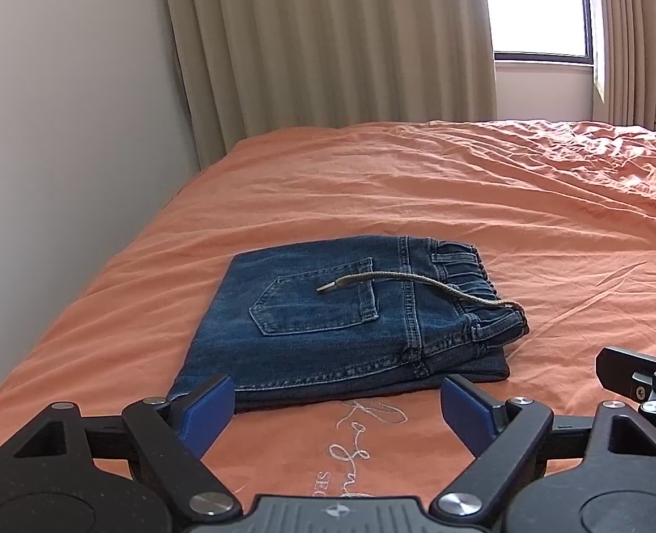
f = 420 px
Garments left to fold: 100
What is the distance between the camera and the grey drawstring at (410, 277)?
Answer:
Maybe 432 mm.
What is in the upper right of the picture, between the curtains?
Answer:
A window
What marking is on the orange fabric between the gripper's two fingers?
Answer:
White looping script and letters
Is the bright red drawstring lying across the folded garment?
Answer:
The drawstring lying across the folded garment is a pale whitish colour, not bright red.
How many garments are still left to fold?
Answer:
There are 100 garments left to fold.
